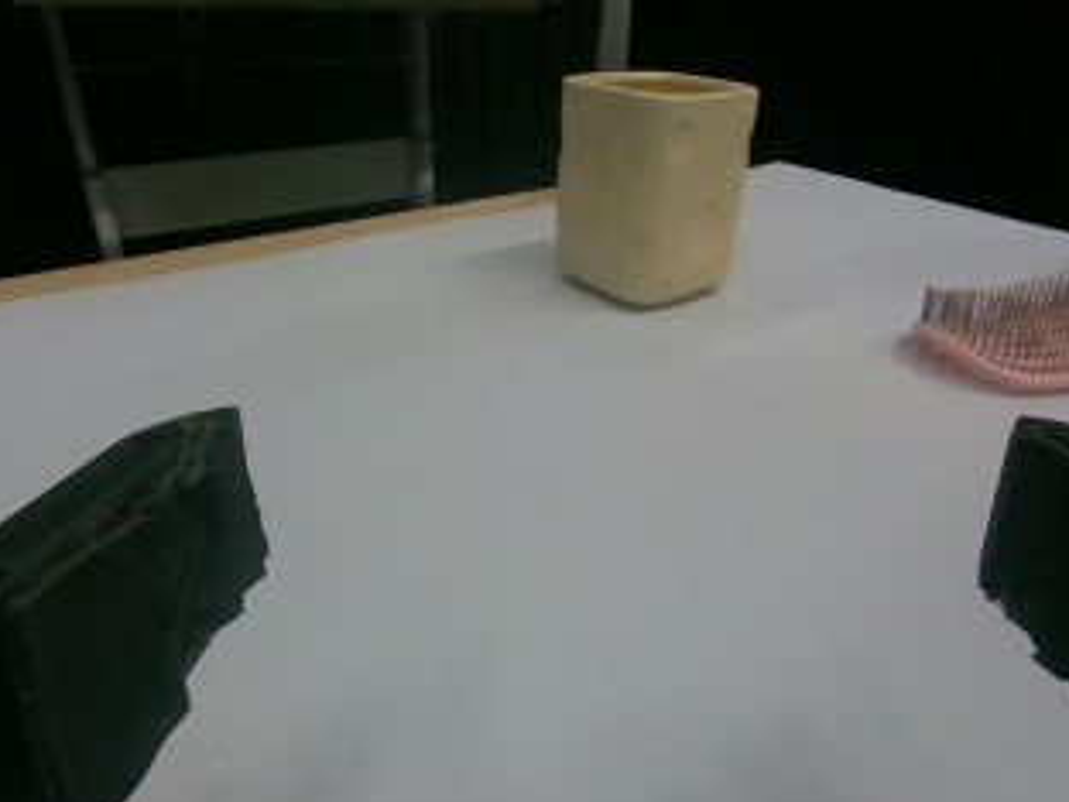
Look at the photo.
- Does nudging the cream square cup toward the left edge of the picture mean closing in on the hairbrush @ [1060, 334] sideways?
- No
- If the picture were rotated 90 degrees to the right, would the cream square cup sit above or below the hairbrush?
- Above
- Scanning the photo from top to bottom, do you reach the cream square cup after the hairbrush?
- No
